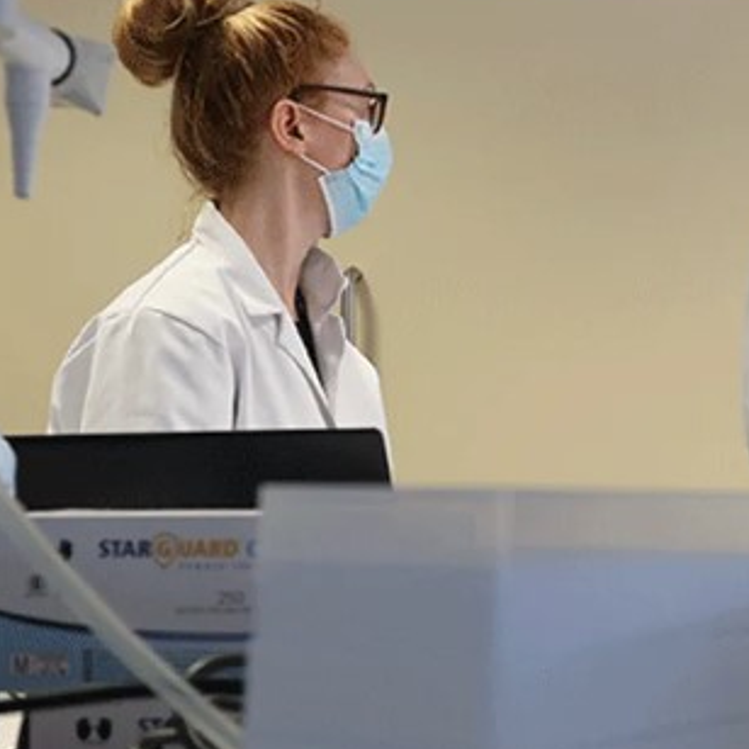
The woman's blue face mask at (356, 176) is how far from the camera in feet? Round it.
7 feet

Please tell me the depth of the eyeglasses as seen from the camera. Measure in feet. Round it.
7 feet

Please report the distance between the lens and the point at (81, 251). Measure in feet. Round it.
10 feet

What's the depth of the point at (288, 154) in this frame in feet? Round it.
7 feet

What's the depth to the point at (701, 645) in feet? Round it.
3 feet

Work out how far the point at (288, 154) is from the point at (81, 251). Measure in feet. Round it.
3 feet

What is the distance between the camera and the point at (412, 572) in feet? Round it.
3 feet

